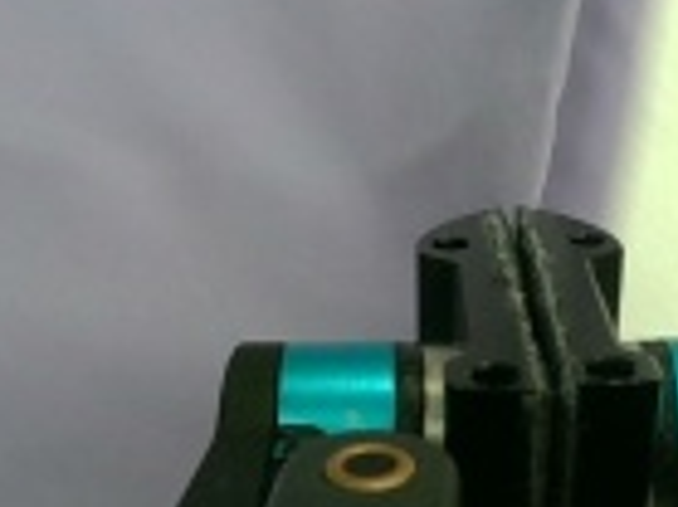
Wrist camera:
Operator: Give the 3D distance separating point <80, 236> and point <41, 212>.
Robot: 0.3 inches
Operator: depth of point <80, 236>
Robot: 6.0 inches
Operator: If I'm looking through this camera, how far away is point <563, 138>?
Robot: 6.1 inches
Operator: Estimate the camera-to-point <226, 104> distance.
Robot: 6.4 inches
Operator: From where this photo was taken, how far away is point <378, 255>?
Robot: 5.8 inches
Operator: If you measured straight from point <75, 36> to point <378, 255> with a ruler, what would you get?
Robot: 2.4 inches
